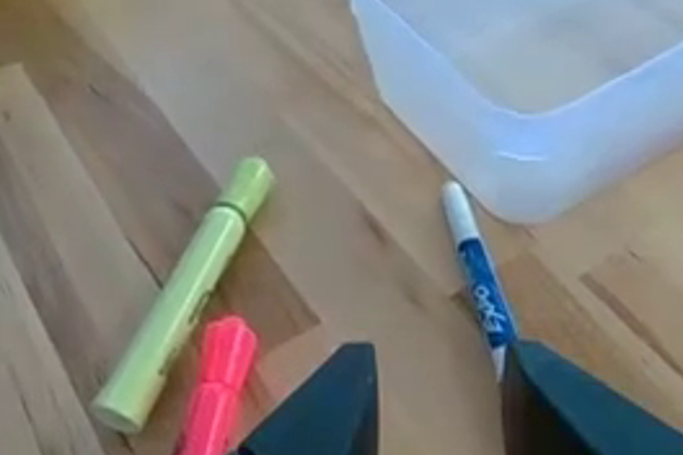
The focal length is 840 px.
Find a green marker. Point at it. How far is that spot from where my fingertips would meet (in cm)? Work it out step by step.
Where the fingertips would meet: pixel (450, 370), depth ≈ 10.9 cm
Green marker: pixel (125, 402), depth ≈ 27.8 cm
Ahead = object depth - fingertip depth = 27.8 - 10.9 = 16.9 cm
Right of the fingertips ≈ -9.2 cm
Down from the fingertips ≈ 3.9 cm
Distance = sqrt(ahead^2 + right^2 + down^2) = sqrt(16.9^2 + (-9.2)^2 + 3.9^2) = 19.6 cm
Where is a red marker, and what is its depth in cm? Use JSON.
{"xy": [228, 337], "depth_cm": 29.2}
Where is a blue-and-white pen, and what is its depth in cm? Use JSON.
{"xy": [492, 311], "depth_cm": 29.7}
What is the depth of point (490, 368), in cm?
29.2
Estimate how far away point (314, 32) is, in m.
0.42
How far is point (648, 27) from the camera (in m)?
0.40
